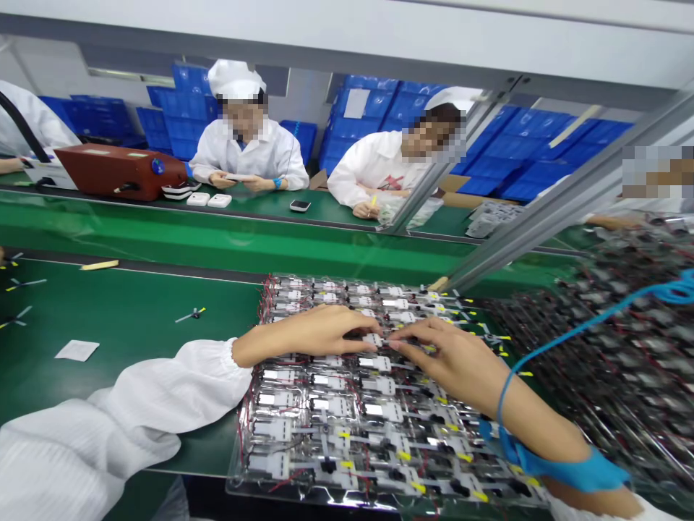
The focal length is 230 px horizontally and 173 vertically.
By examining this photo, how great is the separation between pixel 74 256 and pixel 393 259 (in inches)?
36.03

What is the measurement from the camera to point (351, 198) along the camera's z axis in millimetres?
906

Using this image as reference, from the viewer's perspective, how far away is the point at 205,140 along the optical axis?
2.672 feet

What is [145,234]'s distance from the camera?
2.537 ft

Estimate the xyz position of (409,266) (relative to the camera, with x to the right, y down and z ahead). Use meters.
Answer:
(0.206, 0.028, 0.902)

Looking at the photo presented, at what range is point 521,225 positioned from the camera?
430 millimetres

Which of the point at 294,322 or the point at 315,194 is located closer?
the point at 294,322

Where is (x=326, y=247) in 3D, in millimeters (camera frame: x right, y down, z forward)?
(-90, -73, 977)

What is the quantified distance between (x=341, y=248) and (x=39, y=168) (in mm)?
1069

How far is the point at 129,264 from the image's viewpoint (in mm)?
390

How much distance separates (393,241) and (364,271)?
25.4 cm

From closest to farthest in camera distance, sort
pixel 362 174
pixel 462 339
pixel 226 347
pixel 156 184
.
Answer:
pixel 226 347
pixel 462 339
pixel 156 184
pixel 362 174

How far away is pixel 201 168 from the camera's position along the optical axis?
2.761ft

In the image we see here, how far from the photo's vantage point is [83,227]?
71.1 cm

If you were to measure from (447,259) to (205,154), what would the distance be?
3.538 ft

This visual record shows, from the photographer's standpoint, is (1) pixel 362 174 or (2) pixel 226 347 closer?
(2) pixel 226 347

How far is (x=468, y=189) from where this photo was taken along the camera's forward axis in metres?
4.166

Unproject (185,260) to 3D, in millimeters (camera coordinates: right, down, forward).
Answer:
(-765, -4, 934)

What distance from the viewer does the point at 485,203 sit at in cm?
113.4

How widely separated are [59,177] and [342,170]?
1001 mm

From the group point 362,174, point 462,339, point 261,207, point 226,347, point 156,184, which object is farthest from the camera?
point 362,174

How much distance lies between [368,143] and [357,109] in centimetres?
213.4
